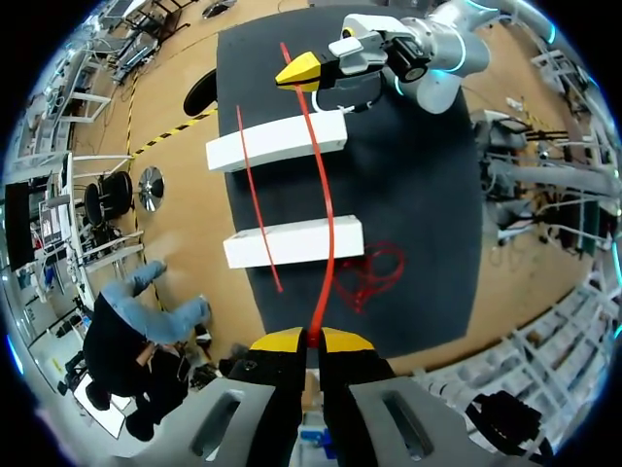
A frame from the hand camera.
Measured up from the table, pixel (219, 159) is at 112mm.
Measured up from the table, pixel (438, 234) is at 0mm.
